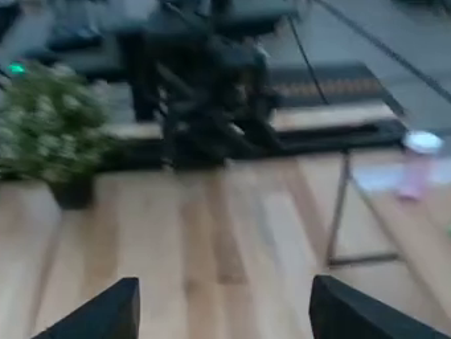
**Question:** If the robot kept only the left half of the image, would the small white cap seen at (423, 142) still be visible?
**Answer:** no

**Question:** If the right half of the photo were blacked out, could you still see the small white cap seen at (423, 142)?
**Answer:** no

